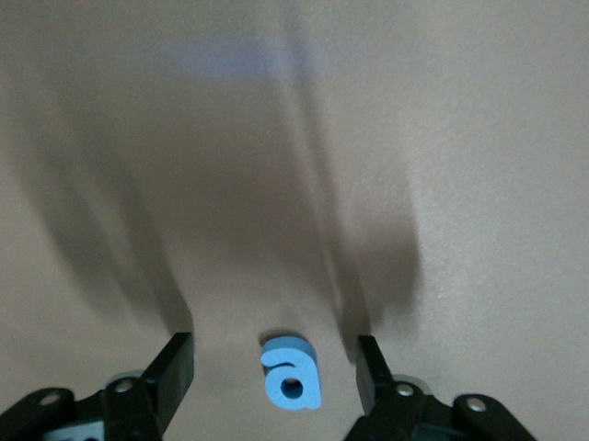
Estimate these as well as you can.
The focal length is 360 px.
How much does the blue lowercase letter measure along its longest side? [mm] 34 millimeters
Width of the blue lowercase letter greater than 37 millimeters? No
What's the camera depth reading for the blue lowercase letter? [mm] 149 millimeters
